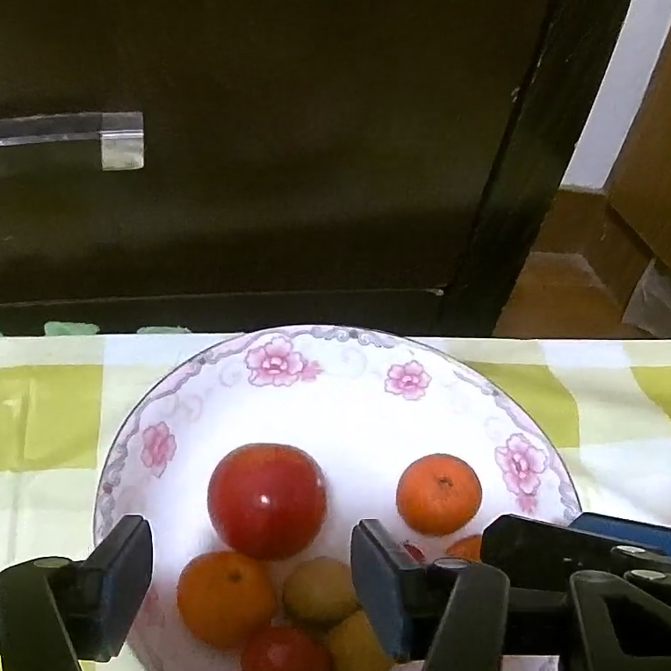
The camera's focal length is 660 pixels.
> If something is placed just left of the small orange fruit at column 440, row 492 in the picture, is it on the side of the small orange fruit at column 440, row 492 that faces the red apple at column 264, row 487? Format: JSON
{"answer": "yes"}
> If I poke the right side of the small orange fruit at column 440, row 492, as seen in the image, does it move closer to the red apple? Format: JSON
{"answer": "yes"}
